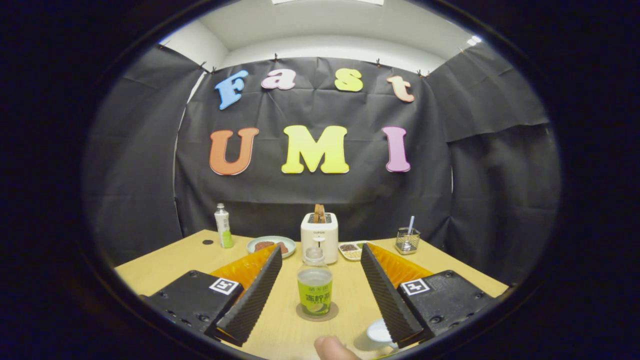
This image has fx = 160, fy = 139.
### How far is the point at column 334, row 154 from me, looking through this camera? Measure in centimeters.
79.6 centimeters

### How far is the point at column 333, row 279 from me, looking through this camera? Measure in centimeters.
38.4 centimeters

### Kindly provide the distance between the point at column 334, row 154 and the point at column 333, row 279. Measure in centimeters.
63.4 centimeters

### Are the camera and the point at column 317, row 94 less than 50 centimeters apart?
no

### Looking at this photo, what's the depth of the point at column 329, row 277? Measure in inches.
8.9 inches

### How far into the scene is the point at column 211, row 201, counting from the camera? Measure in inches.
28.2 inches

